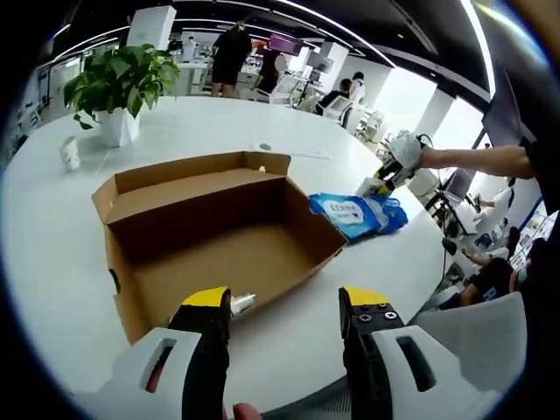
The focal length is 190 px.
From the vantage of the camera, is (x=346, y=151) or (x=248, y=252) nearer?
(x=248, y=252)

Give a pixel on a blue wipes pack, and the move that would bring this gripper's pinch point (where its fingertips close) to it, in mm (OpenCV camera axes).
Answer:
(354,213), offset (160, -39, 285)

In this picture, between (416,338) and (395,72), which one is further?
(395,72)

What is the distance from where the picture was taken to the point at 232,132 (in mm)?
571

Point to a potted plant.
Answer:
[118, 83]

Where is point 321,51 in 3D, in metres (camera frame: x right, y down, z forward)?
(1.132, -5.153, 4.340)

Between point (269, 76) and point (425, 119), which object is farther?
point (425, 119)

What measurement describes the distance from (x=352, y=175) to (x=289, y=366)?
603 millimetres

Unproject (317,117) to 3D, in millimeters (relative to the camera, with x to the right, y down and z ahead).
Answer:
(199, -598, 1104)

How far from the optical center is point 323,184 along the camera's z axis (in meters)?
0.515

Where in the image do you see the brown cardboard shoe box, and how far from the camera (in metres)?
(210, 236), 0.282 metres

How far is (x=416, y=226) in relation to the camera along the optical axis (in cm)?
55.3

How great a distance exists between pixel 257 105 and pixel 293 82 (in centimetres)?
182.4

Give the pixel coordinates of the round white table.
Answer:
(52, 262)

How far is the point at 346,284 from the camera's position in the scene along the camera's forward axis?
0.305 m

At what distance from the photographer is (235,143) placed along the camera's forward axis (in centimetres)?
52.1

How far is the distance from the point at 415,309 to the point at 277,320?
32.1 cm

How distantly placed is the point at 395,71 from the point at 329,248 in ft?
20.101

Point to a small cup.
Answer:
(68, 153)

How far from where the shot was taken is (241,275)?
25.5 centimetres

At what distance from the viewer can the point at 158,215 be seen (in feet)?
0.637

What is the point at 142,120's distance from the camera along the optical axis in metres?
0.478
